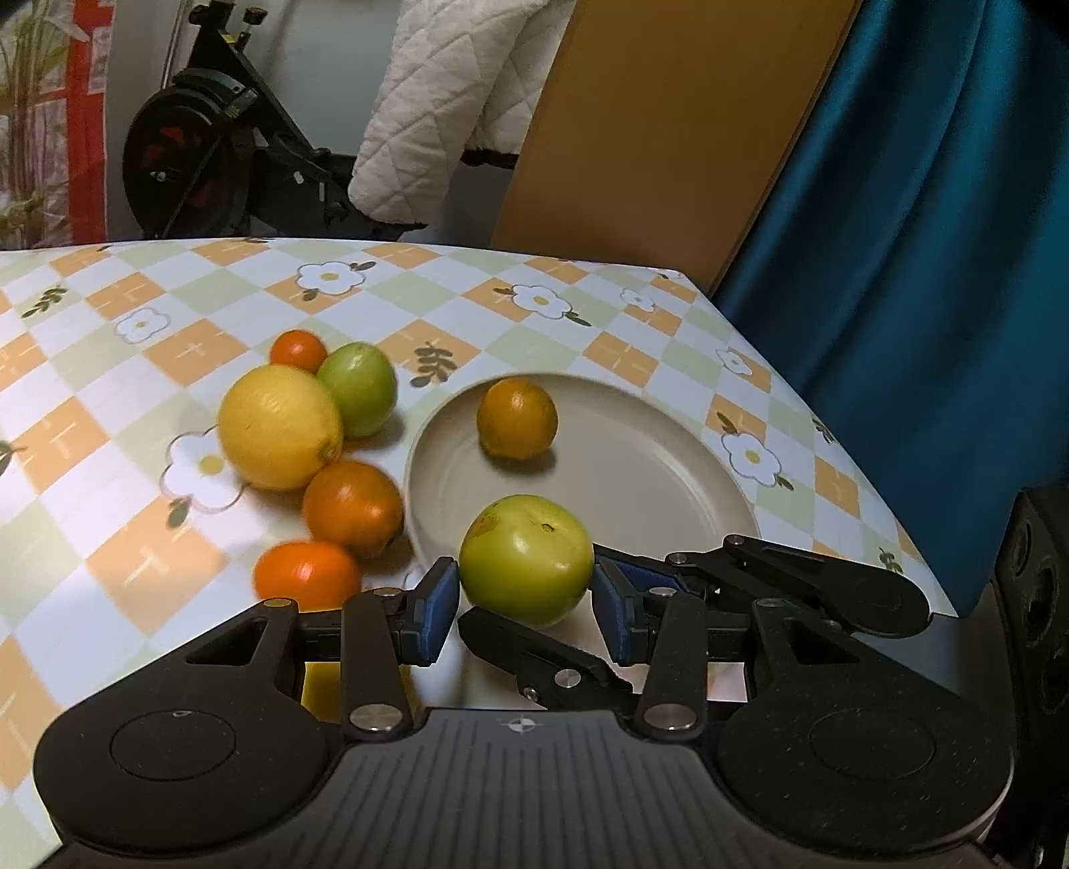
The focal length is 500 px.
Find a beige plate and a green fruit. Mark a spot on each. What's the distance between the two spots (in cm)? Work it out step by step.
Beige plate: at (647, 490), depth ≈ 28.9 cm
Green fruit: at (358, 375), depth ≈ 23.4 cm
Difference in the image plane ≈ 16.5 cm
Depth difference = 28.9 − 23.4 = 5.5 cm
Total distance = √(difference in the image plane² + depth difference²) = √(16.5² + 5.5²) = 17.4 cm
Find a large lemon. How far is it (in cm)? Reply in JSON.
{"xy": [280, 424], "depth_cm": 19.1}
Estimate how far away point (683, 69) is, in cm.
43.5
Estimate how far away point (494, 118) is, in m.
0.653
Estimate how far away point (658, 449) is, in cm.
30.8
